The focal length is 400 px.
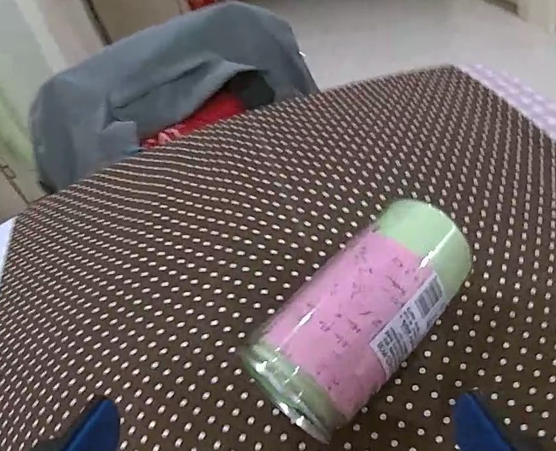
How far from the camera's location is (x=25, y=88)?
167.7 centimetres

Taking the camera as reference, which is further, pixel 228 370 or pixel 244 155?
pixel 244 155

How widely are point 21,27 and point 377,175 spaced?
6.508 feet

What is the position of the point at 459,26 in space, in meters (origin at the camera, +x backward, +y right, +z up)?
(-2.424, 1.260, 1.462)

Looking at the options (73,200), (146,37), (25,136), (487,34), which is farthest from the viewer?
(487,34)

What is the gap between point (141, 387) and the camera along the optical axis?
25.2 cm

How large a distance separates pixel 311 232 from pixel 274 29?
0.450 meters

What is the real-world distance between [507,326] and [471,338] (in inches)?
1.06

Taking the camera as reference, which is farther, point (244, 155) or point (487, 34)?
point (487, 34)

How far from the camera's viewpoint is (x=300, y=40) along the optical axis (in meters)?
2.632

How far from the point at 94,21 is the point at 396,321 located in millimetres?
3514

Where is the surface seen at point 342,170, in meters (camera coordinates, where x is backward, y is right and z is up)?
(-0.359, 0.058, 0.050)

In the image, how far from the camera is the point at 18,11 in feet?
4.724

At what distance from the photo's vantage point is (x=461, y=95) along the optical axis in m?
0.413

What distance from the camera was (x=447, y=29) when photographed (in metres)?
2.413

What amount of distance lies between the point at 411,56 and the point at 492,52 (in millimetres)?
530

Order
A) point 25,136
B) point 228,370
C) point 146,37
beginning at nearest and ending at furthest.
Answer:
1. point 228,370
2. point 146,37
3. point 25,136

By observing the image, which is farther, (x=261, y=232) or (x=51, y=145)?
(x=51, y=145)

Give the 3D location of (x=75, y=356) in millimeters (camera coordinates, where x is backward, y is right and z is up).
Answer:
(-283, -164, -100)

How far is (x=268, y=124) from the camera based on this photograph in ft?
1.459

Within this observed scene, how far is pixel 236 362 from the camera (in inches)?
9.87

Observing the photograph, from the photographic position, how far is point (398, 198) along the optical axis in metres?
0.321

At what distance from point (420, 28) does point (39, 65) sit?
2357mm
